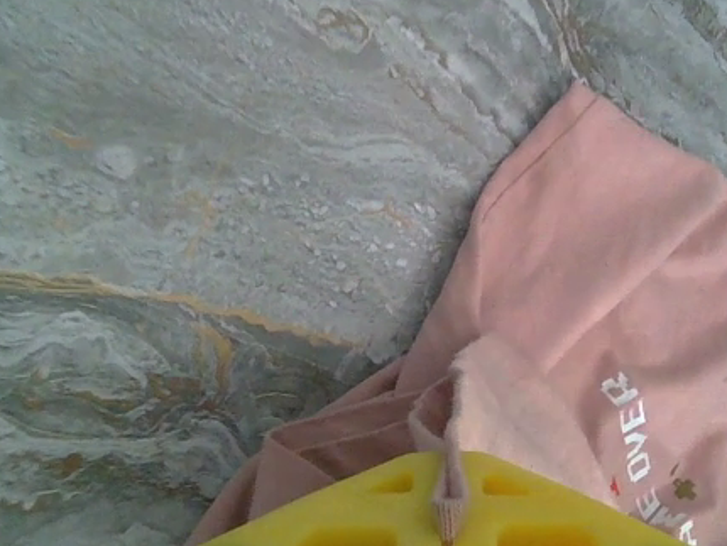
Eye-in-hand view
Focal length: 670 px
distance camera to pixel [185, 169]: 20.7 cm
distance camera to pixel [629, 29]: 32.1 cm
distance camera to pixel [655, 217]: 28.7 cm
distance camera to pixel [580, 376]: 27.3 cm
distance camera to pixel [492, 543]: 6.9 cm
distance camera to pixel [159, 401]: 19.8 cm
